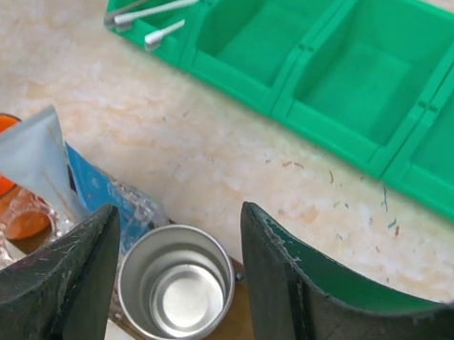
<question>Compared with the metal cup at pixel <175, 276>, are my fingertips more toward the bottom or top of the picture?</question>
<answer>top</answer>
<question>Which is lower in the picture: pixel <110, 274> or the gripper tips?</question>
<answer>pixel <110, 274></answer>
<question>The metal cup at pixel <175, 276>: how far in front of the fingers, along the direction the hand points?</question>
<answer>5.5 centimetres</answer>
